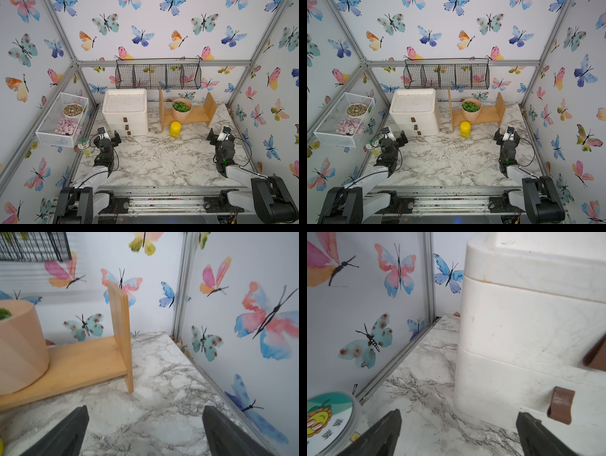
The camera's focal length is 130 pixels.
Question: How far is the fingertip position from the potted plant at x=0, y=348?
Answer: 21.8 cm

